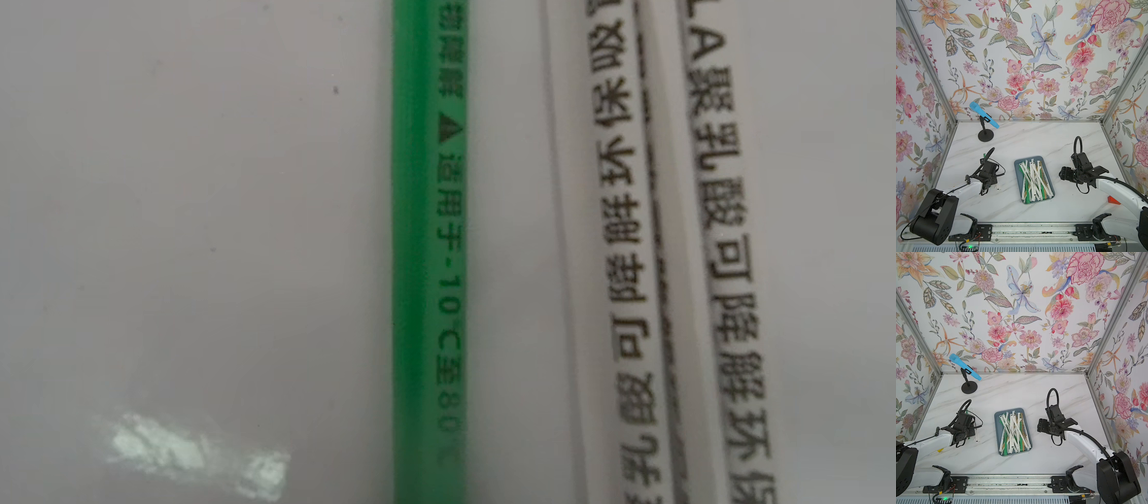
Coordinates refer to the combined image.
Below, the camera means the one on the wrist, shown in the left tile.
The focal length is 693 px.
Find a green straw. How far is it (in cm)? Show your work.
Location: (429, 127)
Opposite edges: (393, 207), (466, 208)
Size in the image = √((466 - 393)² + (208 - 207)²) = 73 px
Actual size ≈ 1.1 cm
Depth = focal length × actual size / size in the image = 693 × 1.1 / 73 = 10.4 cm
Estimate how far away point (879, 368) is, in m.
0.101
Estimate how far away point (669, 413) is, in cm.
10.0
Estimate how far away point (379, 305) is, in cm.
10.0
